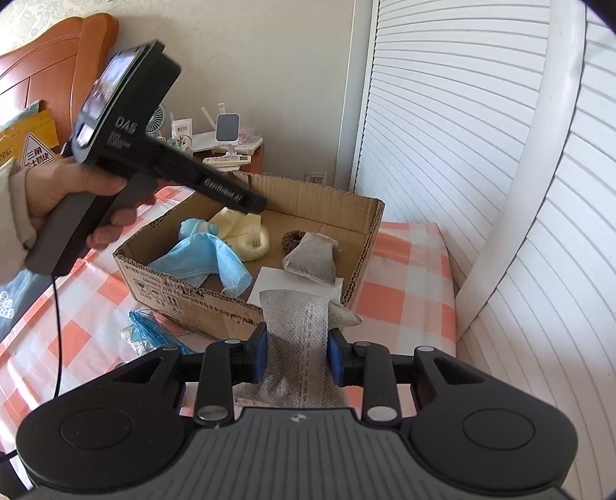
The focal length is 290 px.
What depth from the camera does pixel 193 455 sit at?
0.043 m

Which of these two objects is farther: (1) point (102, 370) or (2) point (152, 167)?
(1) point (102, 370)

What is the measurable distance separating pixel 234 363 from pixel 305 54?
96.5 cm

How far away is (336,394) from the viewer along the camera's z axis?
0.415 feet

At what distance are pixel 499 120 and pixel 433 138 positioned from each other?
0.191 m

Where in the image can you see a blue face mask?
(204, 256)

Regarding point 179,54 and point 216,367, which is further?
point 179,54

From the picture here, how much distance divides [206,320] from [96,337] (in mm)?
158

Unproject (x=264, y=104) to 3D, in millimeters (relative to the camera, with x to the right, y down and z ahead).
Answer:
(-120, -540, 859)

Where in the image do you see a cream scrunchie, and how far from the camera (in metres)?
(252, 241), 0.383 metres

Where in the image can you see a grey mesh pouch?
(298,327)

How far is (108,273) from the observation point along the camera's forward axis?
1.156ft

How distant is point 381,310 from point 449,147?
0.309m

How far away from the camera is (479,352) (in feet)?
0.988

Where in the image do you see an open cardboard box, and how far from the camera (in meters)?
(358, 215), 0.412 meters

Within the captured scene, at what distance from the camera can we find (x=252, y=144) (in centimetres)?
82.5

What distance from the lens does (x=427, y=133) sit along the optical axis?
1.576ft

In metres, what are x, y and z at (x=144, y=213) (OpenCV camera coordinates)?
(-0.287, -0.092, 0.468)

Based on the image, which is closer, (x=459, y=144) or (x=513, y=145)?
(x=513, y=145)

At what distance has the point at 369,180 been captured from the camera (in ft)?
2.792

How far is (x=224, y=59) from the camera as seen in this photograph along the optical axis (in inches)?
29.06

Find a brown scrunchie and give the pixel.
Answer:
[293,241]
